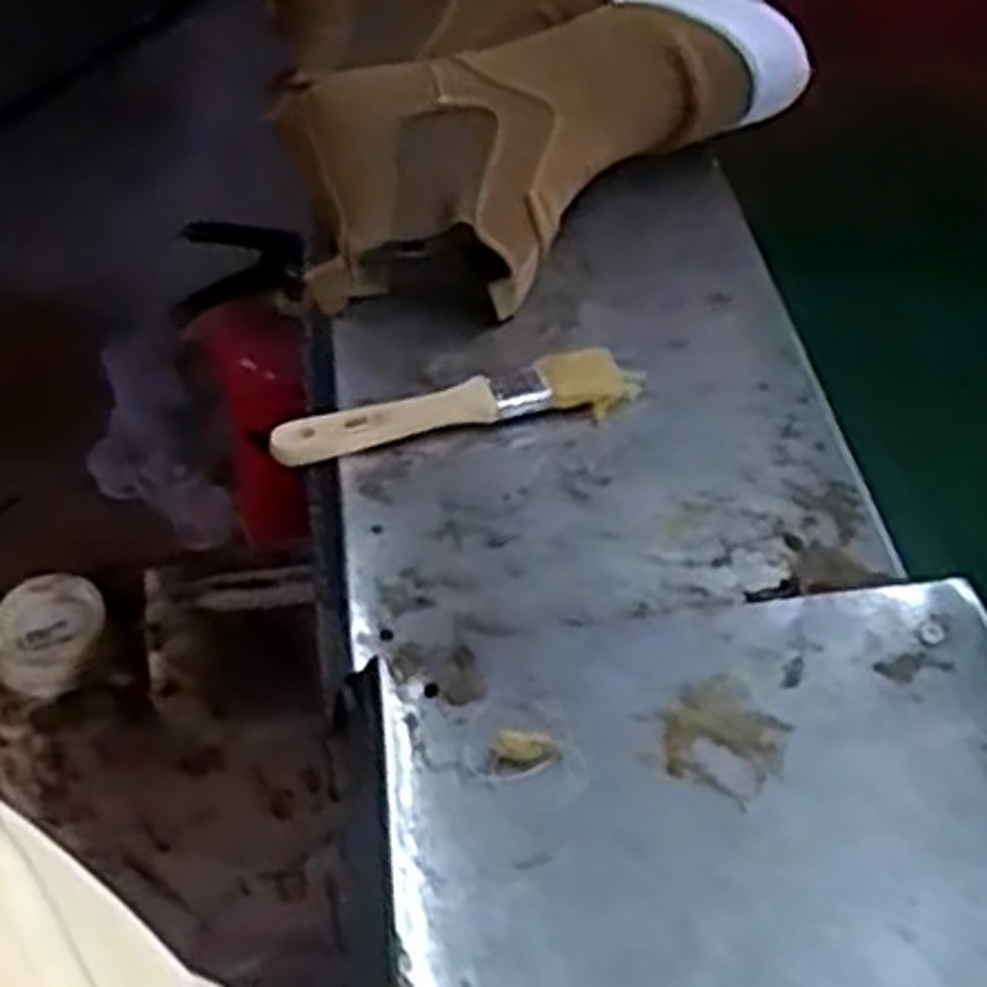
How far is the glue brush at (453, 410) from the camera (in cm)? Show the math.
Edge pixels: (266, 441), (634, 375)
Physical size across the view ≈ 16.8 cm
Size in the image = √((634 − 266)² + (441 − 375)²) = 374 px
Focal length ≈ 1340 px
Distance = focal length × physical size / size in the image = 1340 × 16.8 / 374 = 60.2 cm
